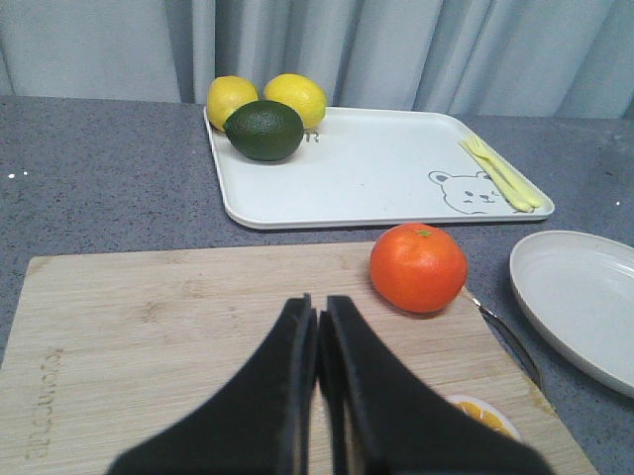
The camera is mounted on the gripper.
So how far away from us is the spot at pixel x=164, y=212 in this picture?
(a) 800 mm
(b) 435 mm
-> b
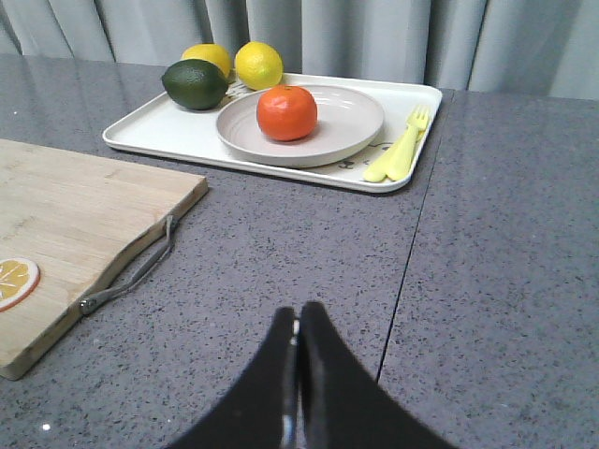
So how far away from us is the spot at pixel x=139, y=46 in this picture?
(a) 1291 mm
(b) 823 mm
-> b
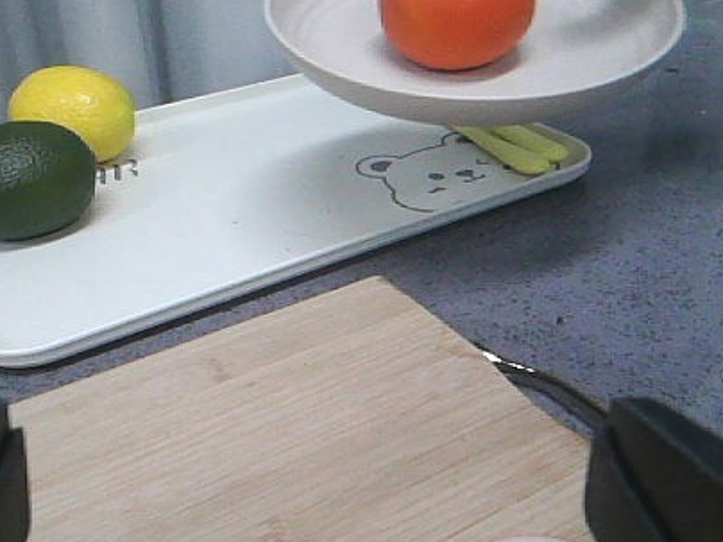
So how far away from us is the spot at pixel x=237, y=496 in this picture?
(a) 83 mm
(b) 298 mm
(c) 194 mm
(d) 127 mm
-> b
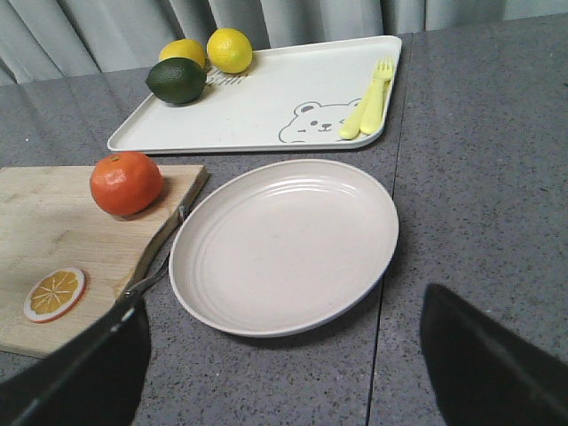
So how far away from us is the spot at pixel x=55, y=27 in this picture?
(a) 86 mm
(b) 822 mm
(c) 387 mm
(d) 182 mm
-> b
